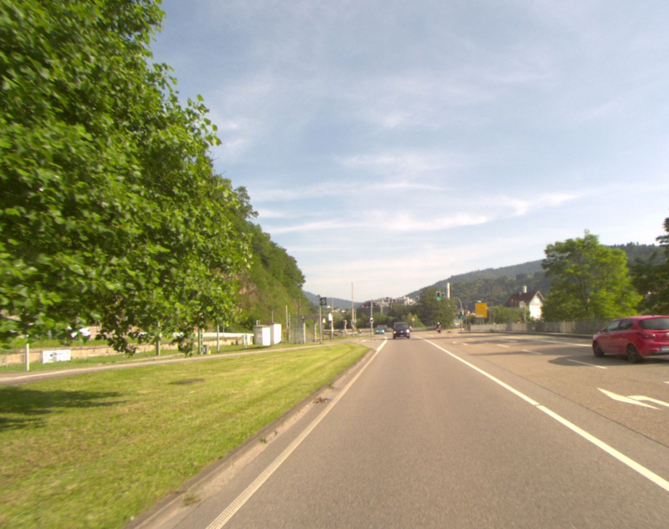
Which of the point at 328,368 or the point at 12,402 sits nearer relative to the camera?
the point at 12,402

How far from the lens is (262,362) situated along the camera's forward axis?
20.7m

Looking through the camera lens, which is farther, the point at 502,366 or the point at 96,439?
the point at 502,366

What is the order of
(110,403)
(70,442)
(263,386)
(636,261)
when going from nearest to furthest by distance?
(70,442), (110,403), (263,386), (636,261)

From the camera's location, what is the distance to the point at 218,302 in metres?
9.56

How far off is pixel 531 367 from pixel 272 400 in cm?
868

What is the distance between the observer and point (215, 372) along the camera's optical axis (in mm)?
17353

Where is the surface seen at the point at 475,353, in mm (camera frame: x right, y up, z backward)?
(7220, -4476, -20236)

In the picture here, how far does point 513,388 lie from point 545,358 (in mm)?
7474

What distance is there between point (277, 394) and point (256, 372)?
6.62 metres

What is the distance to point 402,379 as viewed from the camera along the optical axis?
12210mm

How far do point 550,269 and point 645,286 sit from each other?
14816 millimetres

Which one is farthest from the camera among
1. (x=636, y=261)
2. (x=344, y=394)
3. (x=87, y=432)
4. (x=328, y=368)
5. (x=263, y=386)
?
(x=636, y=261)

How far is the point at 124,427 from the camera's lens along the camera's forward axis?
8027 mm

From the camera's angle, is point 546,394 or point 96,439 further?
point 546,394

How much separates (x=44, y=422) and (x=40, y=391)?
4.65 metres

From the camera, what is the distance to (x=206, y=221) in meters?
7.68

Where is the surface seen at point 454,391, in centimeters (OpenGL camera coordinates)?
(291, -304, -951)

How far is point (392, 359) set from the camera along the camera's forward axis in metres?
19.5

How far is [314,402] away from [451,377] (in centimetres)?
489

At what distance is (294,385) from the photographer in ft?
39.5

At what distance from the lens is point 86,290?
592 cm

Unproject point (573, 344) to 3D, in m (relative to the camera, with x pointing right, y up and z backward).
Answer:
(13.57, -4.43, -21.59)
